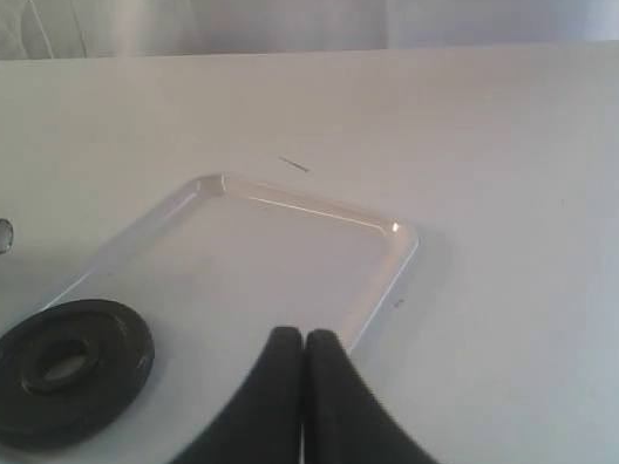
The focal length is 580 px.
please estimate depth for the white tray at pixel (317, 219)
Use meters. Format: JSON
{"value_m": 0.421}
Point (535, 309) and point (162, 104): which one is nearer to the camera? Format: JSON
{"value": "point (535, 309)"}
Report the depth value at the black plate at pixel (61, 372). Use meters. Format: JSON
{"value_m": 0.328}
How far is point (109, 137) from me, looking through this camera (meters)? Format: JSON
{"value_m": 0.558}
